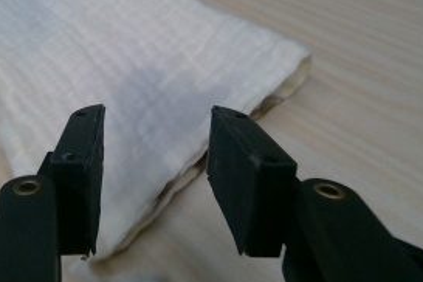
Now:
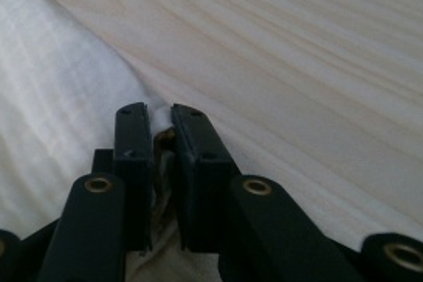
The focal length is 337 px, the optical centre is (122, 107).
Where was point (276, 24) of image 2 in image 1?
[286, 32]
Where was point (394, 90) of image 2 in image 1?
[367, 75]
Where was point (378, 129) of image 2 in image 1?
[356, 98]
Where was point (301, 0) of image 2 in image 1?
[303, 18]
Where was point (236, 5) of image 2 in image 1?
[257, 20]
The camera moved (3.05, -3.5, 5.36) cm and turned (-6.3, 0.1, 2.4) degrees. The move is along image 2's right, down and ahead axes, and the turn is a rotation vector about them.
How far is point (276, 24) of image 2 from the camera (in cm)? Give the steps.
In image 1: (286, 32)
Lens distortion: small
Corrected for the turn = (286, 32) rotated by (6.3, -0.1, -2.4) degrees = (286, -15)
Parallax in y = -15 - 24 = -39 px
Pixels from centre = -15 - 107 = -122 px
Depth = (focal length * move down - pixels from centre * move ahead) / parallax = (337 * (-3.5) - (-122) * 5.36) / (-39) = (-1179.5 - (-653.92)) / (-39) = -525.58 / (-39) = 13.5 cm
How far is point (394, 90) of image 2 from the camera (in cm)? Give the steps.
In image 1: (367, 75)
Lens distortion: small
Corrected for the turn = (367, 75) rotated by (6.3, -0.1, -2.4) degrees = (368, 27)
Parallax in y = 27 - 90 = -63 px
Pixels from centre = 27 - 107 = -80 px
Depth = (focal length * move down - pixels from centre * move ahead) / parallax = (337 * (-3.5) - (-80) * 5.36) / (-63) = (-1179.5 - (-428.8)) / (-63) = -750.7 / (-63) = 11.9 cm
